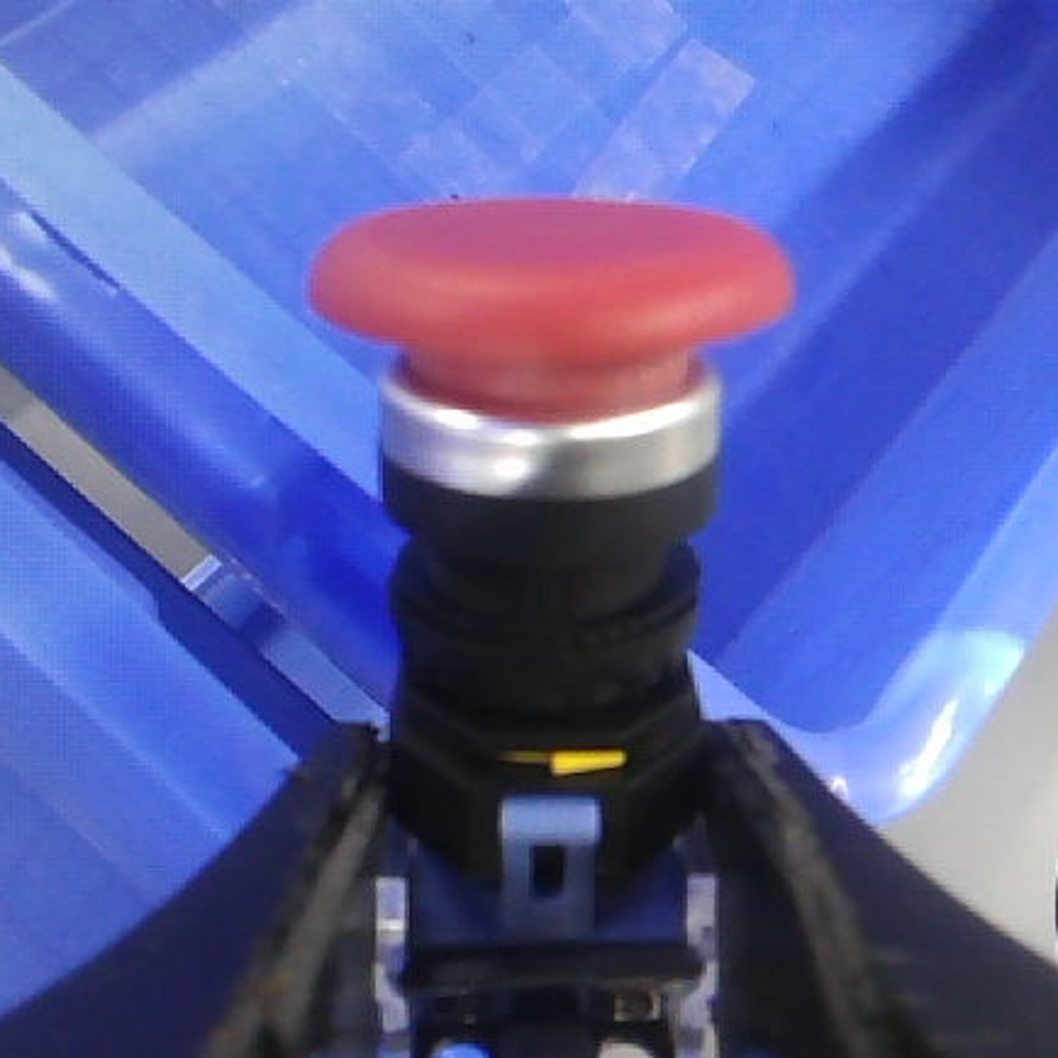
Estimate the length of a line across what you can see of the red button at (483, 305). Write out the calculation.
Actual size ≈ 3.7 cm
Edge pixels: (313, 295), (768, 322)
Apparent size = √((768 − 313)² + (322 − 295)²) = 456 px
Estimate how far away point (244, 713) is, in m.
0.18
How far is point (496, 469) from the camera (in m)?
0.09
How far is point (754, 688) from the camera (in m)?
0.30
